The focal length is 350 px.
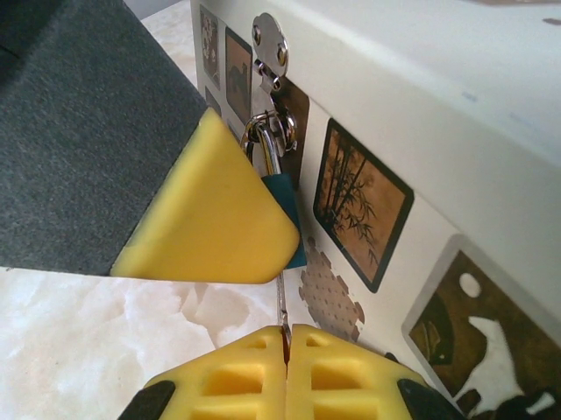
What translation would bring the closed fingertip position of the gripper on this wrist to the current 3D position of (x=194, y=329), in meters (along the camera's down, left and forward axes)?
(0.023, 0.044, 0.079)

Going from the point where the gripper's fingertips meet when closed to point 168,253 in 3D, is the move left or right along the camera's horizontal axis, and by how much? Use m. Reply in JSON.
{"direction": "left", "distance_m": 0.021}

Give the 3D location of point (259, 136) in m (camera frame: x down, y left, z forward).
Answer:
(-0.023, 0.006, 0.102)

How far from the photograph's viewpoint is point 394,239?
0.063 m

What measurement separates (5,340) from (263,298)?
148 millimetres

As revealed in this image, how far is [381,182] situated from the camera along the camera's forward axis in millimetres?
64

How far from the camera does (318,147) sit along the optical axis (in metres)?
0.083

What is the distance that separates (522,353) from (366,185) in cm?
3.6

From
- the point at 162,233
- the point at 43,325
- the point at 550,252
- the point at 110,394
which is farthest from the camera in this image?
the point at 43,325

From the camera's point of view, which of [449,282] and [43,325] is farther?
[43,325]

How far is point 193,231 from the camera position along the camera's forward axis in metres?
0.064

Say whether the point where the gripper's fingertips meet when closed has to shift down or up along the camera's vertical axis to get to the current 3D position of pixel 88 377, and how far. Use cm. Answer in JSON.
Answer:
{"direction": "down", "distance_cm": 4.5}

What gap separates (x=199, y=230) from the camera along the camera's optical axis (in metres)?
0.065

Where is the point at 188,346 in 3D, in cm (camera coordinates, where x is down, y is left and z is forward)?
(6.5, 4.5, 16.7)

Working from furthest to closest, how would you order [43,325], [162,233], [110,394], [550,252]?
[43,325] > [110,394] > [162,233] > [550,252]

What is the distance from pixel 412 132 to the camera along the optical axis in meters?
0.054

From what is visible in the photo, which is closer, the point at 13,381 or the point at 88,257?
the point at 88,257

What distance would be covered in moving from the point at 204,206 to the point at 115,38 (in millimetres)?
33

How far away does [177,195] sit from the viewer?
61mm

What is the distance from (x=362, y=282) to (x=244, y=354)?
0.030 meters

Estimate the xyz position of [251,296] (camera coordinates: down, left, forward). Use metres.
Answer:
(0.043, 0.015, 0.178)

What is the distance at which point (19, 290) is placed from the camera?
21.3 cm

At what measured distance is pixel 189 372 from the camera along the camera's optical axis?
67 millimetres

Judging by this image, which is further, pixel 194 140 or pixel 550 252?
pixel 194 140

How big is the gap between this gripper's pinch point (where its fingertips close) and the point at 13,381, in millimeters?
165

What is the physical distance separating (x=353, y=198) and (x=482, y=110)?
0.109ft

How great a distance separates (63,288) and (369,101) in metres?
0.217
